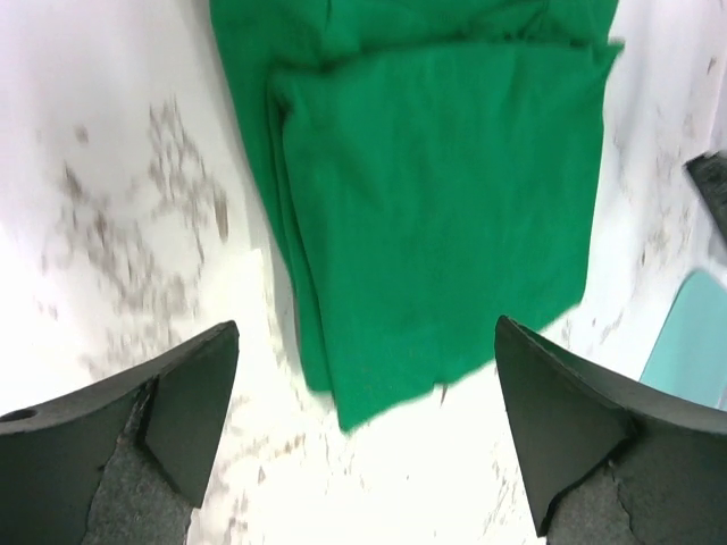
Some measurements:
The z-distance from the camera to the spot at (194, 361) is 11.1 cm.
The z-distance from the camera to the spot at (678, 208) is 41.7 cm.
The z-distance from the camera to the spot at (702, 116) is 39.7 cm.
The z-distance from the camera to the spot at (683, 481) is 6.0 cm.
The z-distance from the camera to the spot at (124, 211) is 18.1 cm.
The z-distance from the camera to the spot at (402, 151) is 20.6 cm.
